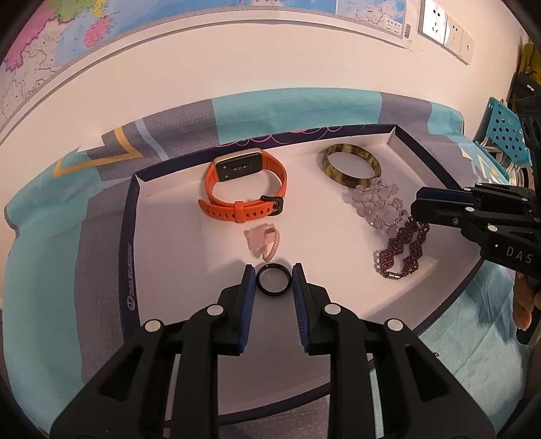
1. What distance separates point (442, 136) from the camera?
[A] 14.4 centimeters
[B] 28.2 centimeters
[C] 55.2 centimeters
B
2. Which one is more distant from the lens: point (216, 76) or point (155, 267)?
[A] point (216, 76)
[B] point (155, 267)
A
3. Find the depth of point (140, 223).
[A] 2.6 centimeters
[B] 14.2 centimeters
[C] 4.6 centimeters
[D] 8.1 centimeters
B
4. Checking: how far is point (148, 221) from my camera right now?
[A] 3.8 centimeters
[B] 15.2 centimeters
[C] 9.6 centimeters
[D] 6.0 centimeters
B
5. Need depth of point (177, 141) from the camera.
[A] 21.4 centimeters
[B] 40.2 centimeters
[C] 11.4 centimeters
A
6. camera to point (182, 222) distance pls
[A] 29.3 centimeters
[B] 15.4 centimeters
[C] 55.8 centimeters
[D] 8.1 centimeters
B
